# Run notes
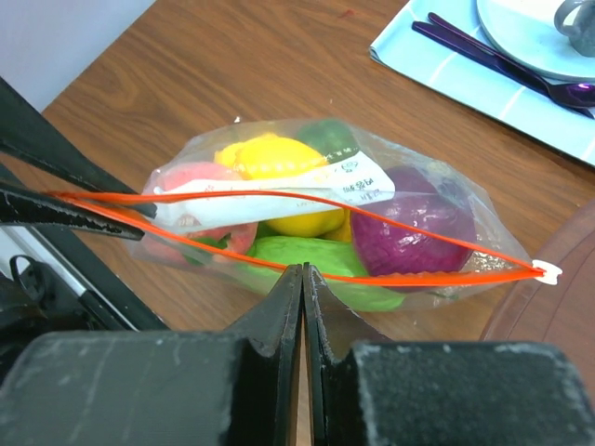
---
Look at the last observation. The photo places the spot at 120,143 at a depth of 43.4 cm.
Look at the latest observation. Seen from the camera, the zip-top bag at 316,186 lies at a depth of 21.3 cm.
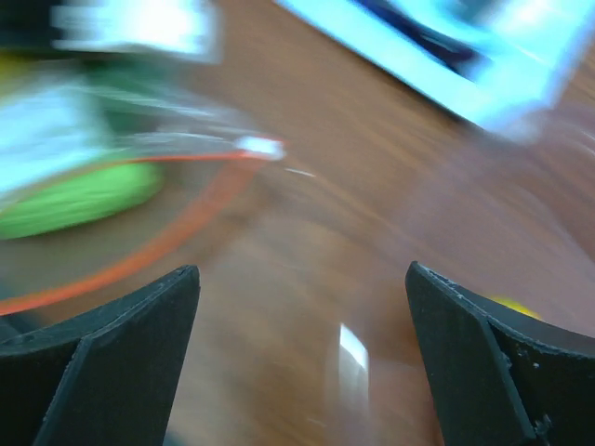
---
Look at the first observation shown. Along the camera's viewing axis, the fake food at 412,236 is 19.5 cm out.
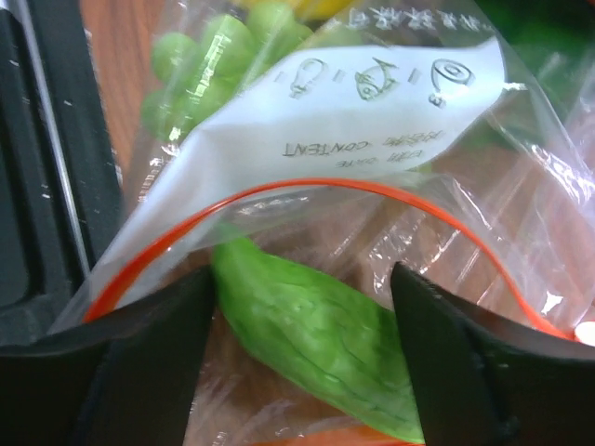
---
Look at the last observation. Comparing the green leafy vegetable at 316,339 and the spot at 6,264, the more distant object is the spot at 6,264.
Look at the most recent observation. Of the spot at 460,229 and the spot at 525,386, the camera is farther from the spot at 460,229.
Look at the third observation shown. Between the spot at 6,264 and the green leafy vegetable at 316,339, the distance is 13.7 cm.
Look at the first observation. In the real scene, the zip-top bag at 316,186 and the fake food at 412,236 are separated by 6.1 cm, point to point.
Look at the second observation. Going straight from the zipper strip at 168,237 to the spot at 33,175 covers 10.3 cm.
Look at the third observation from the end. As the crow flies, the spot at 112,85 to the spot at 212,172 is 34.9 cm.
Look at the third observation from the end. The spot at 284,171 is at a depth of 22.9 cm.
